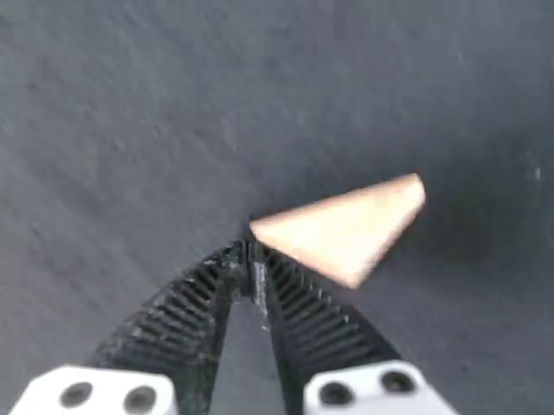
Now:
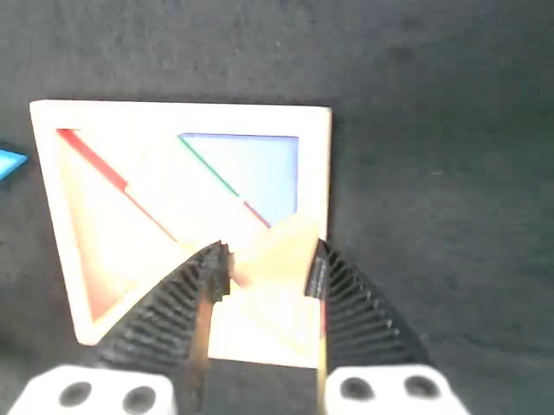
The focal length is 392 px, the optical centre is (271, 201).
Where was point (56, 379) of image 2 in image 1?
on the gripper
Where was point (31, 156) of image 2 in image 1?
out of view
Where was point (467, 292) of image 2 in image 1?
[87, 350]
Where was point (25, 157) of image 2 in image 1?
out of view
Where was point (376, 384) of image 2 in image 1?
on the gripper
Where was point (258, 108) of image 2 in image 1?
out of view
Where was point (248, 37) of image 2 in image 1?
out of view
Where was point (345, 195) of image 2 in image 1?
out of view
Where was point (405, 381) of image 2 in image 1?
on the gripper
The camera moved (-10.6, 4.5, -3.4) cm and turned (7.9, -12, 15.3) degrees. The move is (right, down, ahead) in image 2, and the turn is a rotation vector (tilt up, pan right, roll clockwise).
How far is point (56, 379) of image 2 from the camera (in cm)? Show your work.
Match in image 1: it moves with the camera, so can't triangulate
Depth ~ 7.6 cm
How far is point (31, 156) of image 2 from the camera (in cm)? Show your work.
Match in image 1: out of view, so can't triangulate
Depth ~ 18.2 cm
